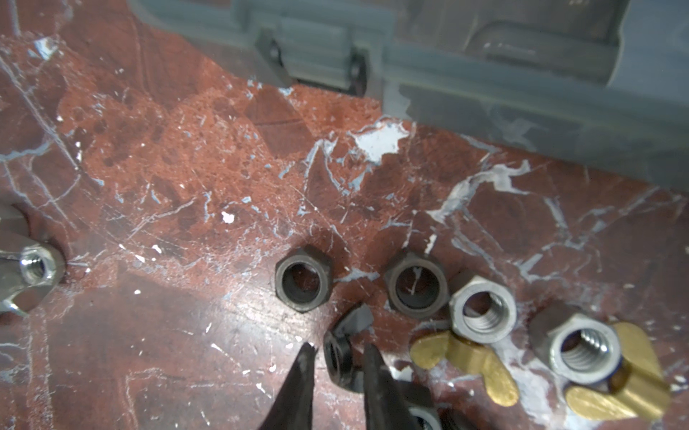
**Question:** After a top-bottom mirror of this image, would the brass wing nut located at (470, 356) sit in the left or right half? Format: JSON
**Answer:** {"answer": "right"}

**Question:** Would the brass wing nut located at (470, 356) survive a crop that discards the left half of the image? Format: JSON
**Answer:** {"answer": "yes"}

